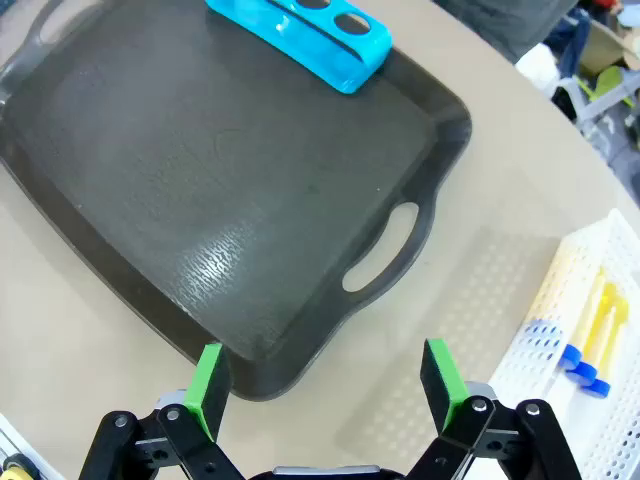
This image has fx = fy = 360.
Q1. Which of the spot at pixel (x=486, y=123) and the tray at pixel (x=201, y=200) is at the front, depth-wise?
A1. Closer: the tray at pixel (x=201, y=200)

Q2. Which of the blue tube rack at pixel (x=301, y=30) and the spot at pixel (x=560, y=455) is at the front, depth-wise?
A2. Closer: the spot at pixel (x=560, y=455)

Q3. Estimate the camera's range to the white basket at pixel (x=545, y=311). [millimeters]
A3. Roughly 263 millimeters from the viewpoint.

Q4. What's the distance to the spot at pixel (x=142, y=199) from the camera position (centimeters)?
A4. Estimated at 24.7 centimeters.

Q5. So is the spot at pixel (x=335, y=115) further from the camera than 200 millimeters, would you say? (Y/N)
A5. Y

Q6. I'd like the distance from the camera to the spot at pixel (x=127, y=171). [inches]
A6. Looks like 9.8 inches.

